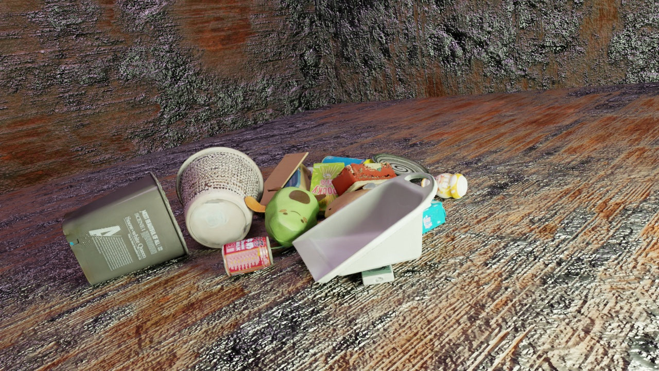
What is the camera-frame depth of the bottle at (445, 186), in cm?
118.4
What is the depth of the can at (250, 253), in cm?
96.1
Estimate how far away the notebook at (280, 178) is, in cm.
135.8
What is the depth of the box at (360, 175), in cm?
121.7
